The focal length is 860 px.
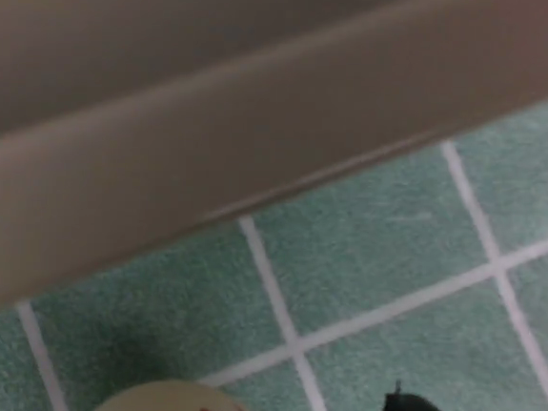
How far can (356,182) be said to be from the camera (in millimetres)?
182

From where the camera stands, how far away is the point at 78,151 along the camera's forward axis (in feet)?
0.249

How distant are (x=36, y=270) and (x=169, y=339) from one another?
9.3 centimetres

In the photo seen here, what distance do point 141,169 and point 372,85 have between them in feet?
0.080

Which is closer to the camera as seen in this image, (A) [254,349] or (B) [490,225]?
(A) [254,349]

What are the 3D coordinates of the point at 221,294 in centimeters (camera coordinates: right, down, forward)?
(-1.0, 1.7, 16.9)

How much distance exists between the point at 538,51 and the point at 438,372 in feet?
0.327

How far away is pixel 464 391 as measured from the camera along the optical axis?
0.180 meters

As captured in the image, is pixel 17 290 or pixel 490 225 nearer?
pixel 17 290

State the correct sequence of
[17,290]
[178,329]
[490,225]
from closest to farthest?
[17,290] → [178,329] → [490,225]

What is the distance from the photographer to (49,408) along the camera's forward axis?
0.154 meters

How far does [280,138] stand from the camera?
82mm

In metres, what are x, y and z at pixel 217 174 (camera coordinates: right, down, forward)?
(-0.005, -0.003, 0.079)

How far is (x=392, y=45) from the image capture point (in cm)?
8.7

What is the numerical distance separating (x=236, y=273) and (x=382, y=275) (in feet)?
0.101

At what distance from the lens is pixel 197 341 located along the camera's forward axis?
0.542ft

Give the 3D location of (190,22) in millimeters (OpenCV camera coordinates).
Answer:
(-17, -37, 177)

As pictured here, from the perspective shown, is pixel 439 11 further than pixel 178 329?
No

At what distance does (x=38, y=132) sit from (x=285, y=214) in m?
0.104

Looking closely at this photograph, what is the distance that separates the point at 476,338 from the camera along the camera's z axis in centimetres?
18.3

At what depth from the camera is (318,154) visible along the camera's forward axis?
83 mm

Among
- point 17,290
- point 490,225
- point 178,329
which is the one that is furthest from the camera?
point 490,225
